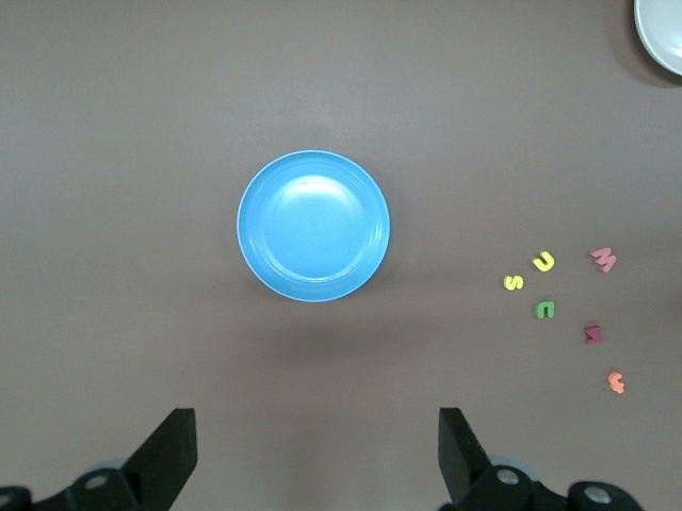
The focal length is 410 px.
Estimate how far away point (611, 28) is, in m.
0.53
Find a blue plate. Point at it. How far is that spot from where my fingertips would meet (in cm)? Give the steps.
Where the fingertips would meet: pixel (318, 416), depth: about 16.4 cm
Blue plate: pixel (313, 226), depth: about 55.5 cm
Ahead = object depth - fingertip depth = 55.5 - 16.4 = 39.1 cm
Right of the fingertips: about -3.1 cm
Down from the fingertips: about -10.8 cm
Total distance = sqrt(ahead^2 + right^2 + down^2) = sqrt(39.1^2 + (-3.1)^2 + (-10.8)^2) = 40.7 cm
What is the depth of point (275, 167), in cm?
53.5
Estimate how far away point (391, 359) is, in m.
0.60
